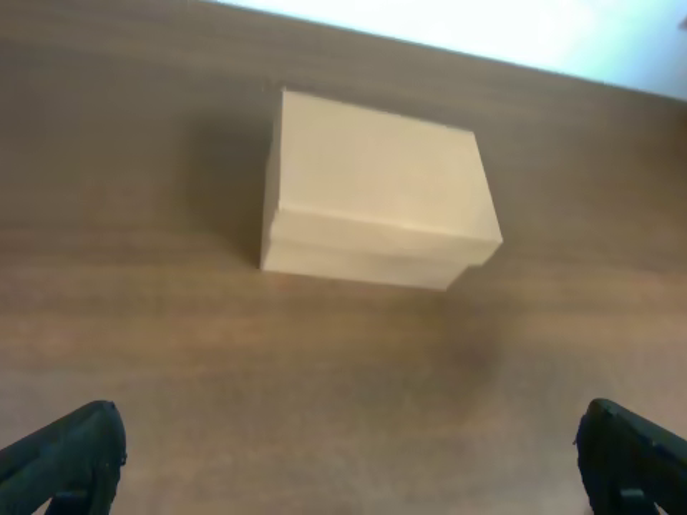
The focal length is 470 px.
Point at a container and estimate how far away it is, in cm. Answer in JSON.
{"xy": [377, 193], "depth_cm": 38.1}
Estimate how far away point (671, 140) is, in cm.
84.2
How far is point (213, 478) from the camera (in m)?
0.327
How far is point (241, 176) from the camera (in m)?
0.480
